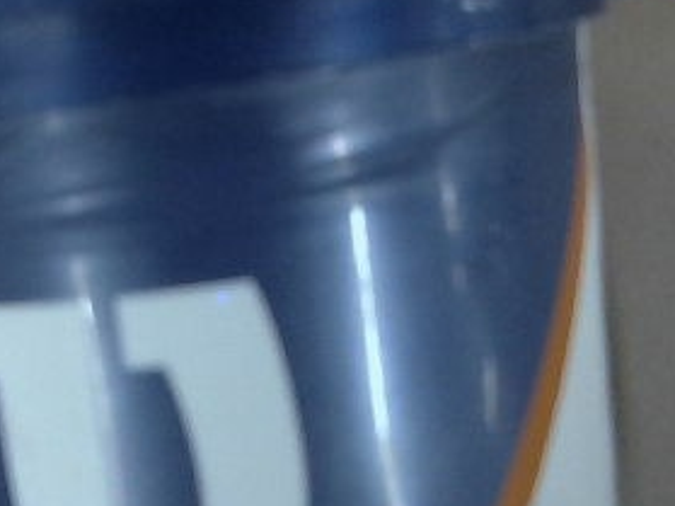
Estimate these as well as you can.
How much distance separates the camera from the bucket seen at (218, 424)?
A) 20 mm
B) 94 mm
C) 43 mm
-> B)
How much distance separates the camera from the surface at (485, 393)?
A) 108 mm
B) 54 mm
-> A)
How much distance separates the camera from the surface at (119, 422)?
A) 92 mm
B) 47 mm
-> A)
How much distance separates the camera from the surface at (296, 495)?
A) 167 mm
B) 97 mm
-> B)
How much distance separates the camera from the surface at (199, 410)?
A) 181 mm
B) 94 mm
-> B)
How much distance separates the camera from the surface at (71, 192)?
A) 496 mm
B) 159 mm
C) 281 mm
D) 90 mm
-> D)
